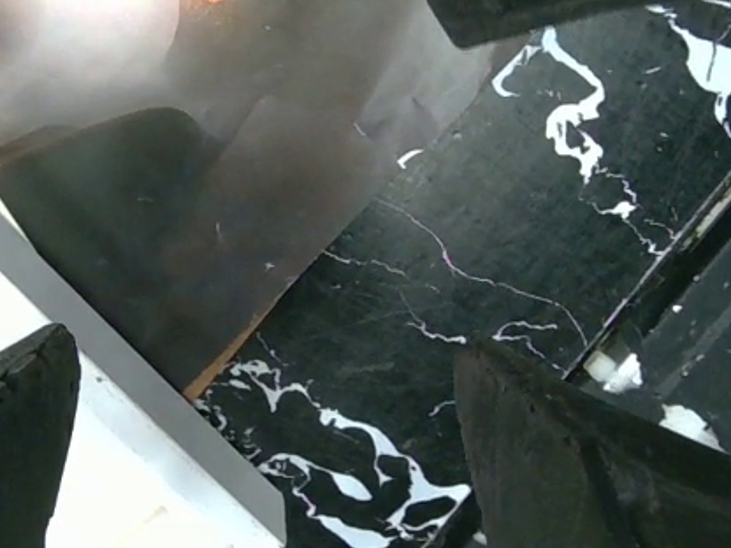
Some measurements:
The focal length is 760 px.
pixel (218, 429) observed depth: 23.3 cm.
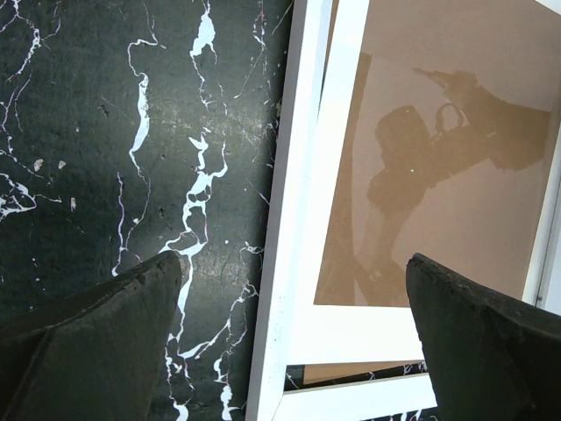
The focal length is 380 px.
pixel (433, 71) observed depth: 31.5 cm.
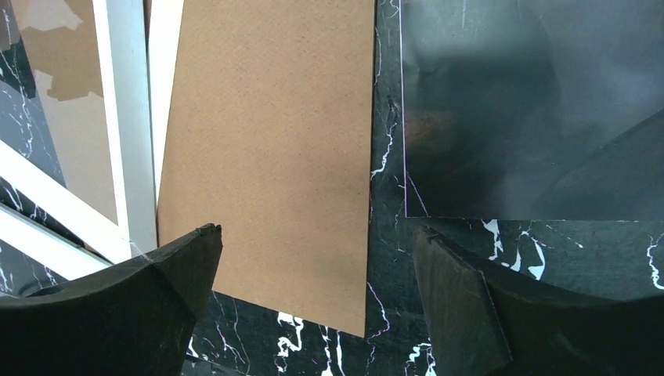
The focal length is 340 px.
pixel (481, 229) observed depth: 17.8 cm.
